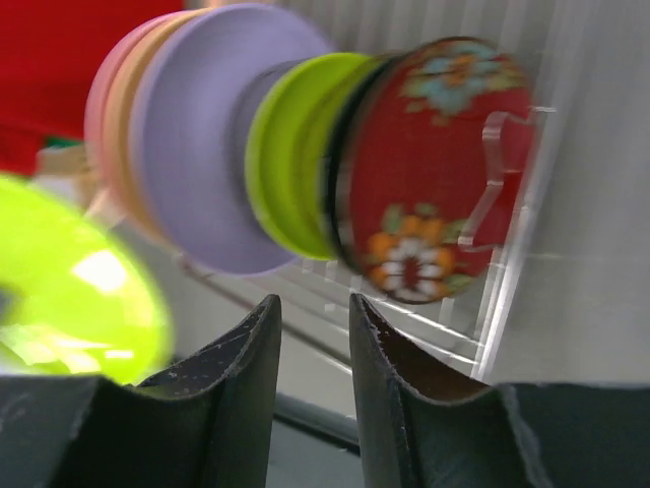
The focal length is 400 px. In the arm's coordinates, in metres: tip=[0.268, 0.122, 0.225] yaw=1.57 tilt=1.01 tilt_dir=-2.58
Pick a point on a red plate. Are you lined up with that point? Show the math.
Red plate: at (443, 127)
Spot straight below the gripper: (446, 269)
Offset right in the picture ~ 0.002 m
Offset up in the picture ~ 0.082 m
Picture right, in the arm's axes = (cos(yaw), sin(yaw)) = (cos(1.57), sin(1.57)) = (0.001, 1.000)
Picture up, in the arm's axes = (-sin(yaw), cos(yaw)) = (-1.000, 0.001)
Move = offset right * picture right + offset up * picture up = 0.002 * (0.001, 1.000) + 0.082 * (-1.000, 0.001) = (-0.082, 0.002) m
Target = tip + move = (0.268, 0.122) + (-0.082, 0.002) = (0.186, 0.124) m
Distance to move = sqrt((-0.082)**2 + 0.002**2) = 0.082 m
Lined up (within 0.02 m)? 0.082 >= 0.02, so no
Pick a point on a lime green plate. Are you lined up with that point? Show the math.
Lime green plate: at (295, 121)
Spot straight below the gripper: (446, 269)
Offset right in the picture ~ -0.092 m
Offset up in the picture ~ 0.095 m
Picture right, in the arm's axes = (cos(yaw), sin(yaw)) = (cos(1.57), sin(1.57)) = (0.001, 1.000)
Picture up, in the arm's axes = (-sin(yaw), cos(yaw)) = (-1.000, 0.001)
Move = offset right * picture right + offset up * picture up = -0.092 * (0.001, 1.000) + 0.095 * (-1.000, 0.001) = (-0.095, -0.092) m
Target = tip + move = (0.268, 0.122) + (-0.095, -0.092) = (0.173, 0.030) m
Distance to move = sqrt((-0.095)**2 + (-0.092)**2) = 0.132 m
Lined up (within 0.02 m)? 0.132 >= 0.02, so no
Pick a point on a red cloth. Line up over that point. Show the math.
Red cloth: at (55, 43)
Spot straight below the gripper: (446, 269)
Offset right in the picture ~ -0.364 m
Offset up in the picture ~ 0.200 m
Picture right, in the arm's axes = (cos(yaw), sin(yaw)) = (cos(1.57), sin(1.57)) = (0.001, 1.000)
Picture up, in the arm's axes = (-sin(yaw), cos(yaw)) = (-1.000, 0.001)
Move = offset right * picture right + offset up * picture up = -0.364 * (0.001, 1.000) + 0.200 * (-1.000, 0.001) = (-0.200, -0.364) m
Target = tip + move = (0.268, 0.122) + (-0.200, -0.364) = (0.068, -0.242) m
Distance to move = sqrt((-0.200)**2 + (-0.364)**2) = 0.415 m
Lined up before the move (within 0.02 m)? 0.415 >= 0.02, so no
